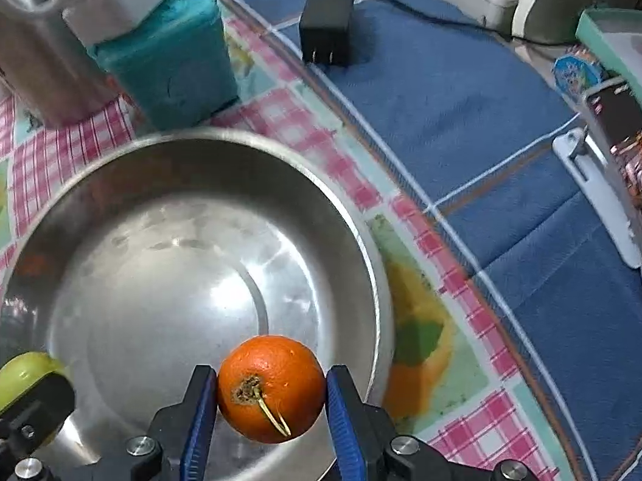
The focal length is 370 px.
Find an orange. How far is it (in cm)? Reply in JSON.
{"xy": [271, 389], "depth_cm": 10.7}
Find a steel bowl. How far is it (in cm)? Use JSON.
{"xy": [171, 167], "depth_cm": 22.1}
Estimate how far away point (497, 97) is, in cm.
22.3
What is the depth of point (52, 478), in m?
0.07
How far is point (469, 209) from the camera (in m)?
0.20
